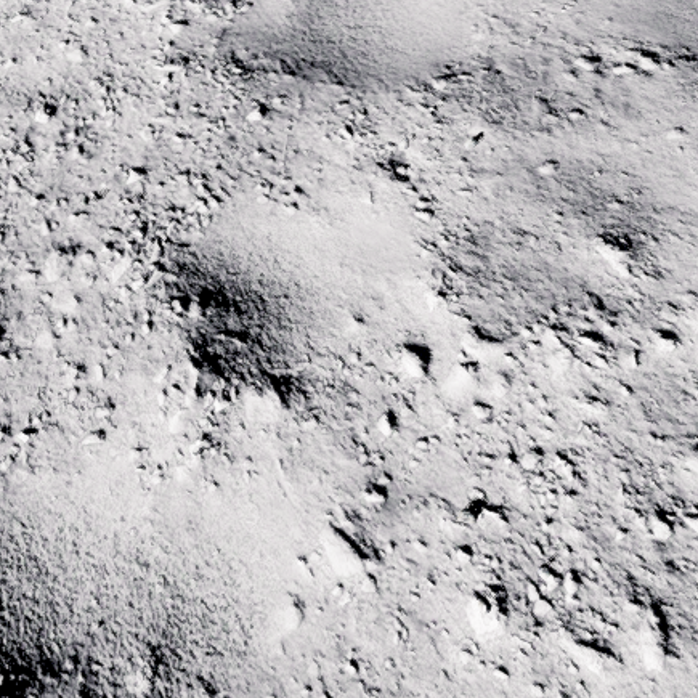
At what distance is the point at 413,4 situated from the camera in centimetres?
206

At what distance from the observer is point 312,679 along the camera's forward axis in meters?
1.24

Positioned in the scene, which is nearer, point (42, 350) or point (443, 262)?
point (443, 262)

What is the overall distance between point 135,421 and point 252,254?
0.64 metres

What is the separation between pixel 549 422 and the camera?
1.34 metres

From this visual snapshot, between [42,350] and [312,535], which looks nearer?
[312,535]

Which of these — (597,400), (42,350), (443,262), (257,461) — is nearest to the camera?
(597,400)

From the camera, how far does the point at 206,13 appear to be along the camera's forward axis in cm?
230

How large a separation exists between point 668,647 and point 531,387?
0.65 m

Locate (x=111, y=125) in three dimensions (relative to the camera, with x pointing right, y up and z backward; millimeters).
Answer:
(-955, 912, -2134)

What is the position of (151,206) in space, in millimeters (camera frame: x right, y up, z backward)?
(-712, 528, -1921)

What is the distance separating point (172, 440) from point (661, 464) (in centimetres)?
133

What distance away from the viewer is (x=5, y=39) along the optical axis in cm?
251

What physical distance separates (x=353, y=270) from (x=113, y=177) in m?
1.07

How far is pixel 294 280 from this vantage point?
1676mm

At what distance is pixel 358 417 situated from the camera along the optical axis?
4.79 ft

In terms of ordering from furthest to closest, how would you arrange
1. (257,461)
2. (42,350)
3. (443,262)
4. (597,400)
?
(42,350) > (443,262) > (257,461) > (597,400)

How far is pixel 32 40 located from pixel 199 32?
2.78 ft

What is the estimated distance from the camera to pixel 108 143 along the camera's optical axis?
6.88ft

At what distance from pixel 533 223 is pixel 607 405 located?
2.00 ft

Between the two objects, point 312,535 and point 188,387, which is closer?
point 312,535

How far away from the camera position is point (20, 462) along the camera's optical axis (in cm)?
162

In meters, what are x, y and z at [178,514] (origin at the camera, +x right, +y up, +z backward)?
(-0.45, -0.45, -1.46)
